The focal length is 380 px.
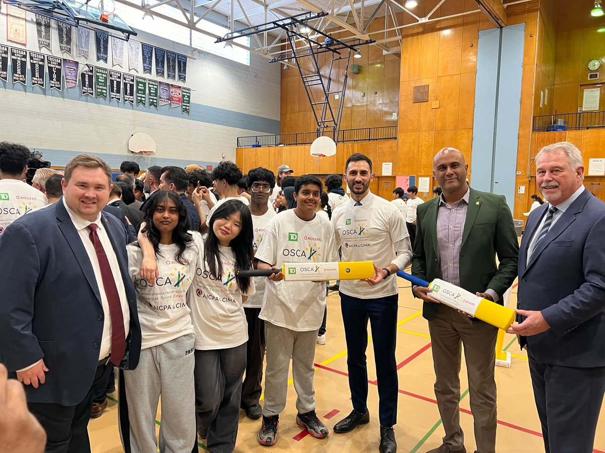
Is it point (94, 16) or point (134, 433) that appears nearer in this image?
point (134, 433)

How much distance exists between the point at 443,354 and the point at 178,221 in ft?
6.51

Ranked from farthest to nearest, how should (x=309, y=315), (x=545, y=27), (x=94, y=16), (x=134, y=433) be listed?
(x=545, y=27) > (x=94, y=16) > (x=309, y=315) > (x=134, y=433)

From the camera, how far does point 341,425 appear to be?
2.97m

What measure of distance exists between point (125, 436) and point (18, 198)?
94.1 inches

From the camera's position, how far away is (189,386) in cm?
224

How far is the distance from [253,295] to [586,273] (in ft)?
7.39

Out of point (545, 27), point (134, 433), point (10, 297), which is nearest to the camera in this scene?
point (10, 297)

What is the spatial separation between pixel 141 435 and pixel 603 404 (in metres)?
3.93

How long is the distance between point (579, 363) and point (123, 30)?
1184 centimetres

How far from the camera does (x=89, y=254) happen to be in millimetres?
1880

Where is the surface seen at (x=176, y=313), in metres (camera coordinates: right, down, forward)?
(-0.73, 0.51, 2.22)

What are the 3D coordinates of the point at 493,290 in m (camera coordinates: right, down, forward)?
(1.18, 0.40, 2.37)

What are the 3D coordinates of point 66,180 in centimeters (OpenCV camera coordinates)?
(-117, -23, 190)

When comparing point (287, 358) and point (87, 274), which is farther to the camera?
point (287, 358)

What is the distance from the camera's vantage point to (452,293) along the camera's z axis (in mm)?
2281

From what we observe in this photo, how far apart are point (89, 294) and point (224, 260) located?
88cm

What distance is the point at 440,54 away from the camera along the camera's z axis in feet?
48.2

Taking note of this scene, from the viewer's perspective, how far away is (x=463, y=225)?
8.27 feet

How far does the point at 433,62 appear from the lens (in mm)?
14891

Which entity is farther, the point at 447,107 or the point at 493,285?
the point at 447,107

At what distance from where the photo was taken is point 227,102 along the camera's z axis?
19.2m

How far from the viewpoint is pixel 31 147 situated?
12.3 meters
